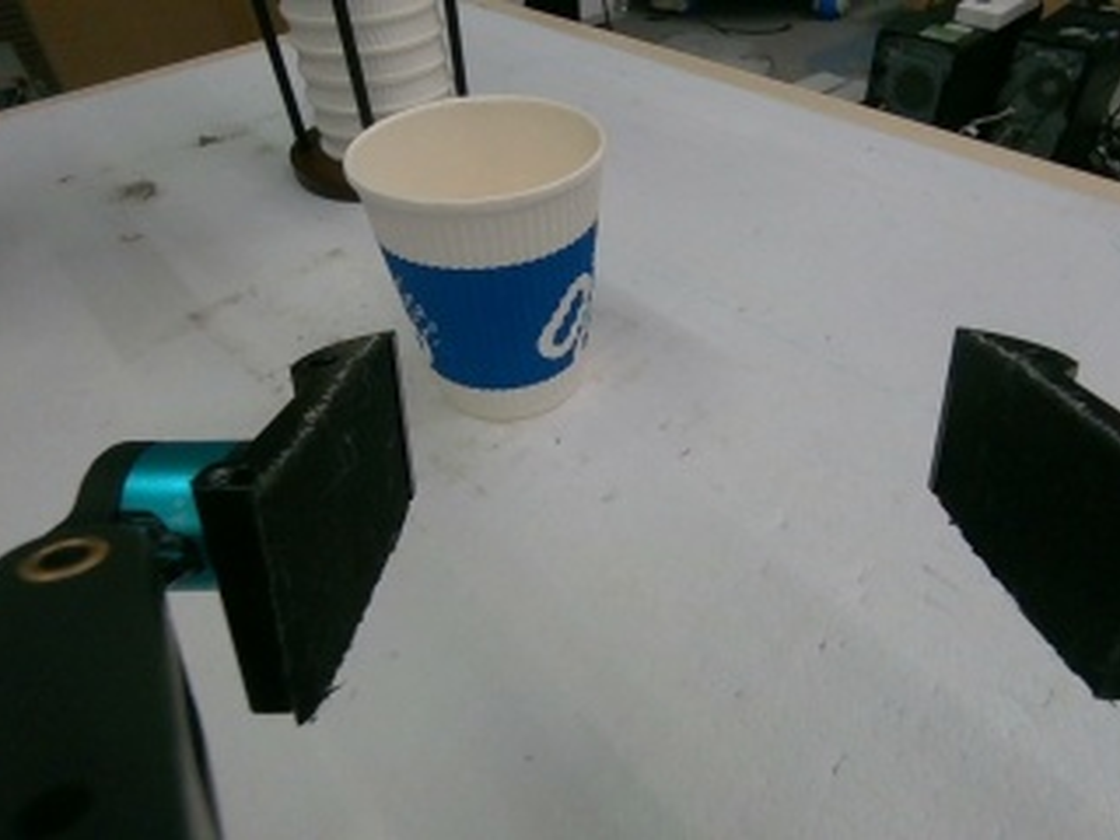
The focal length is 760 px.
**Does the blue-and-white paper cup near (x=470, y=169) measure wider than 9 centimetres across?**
No.

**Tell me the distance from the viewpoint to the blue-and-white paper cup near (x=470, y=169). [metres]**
The camera is 0.265 metres from the blue-and-white paper cup near (x=470, y=169).

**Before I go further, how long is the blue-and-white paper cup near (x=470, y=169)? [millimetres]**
That's around 107 millimetres.

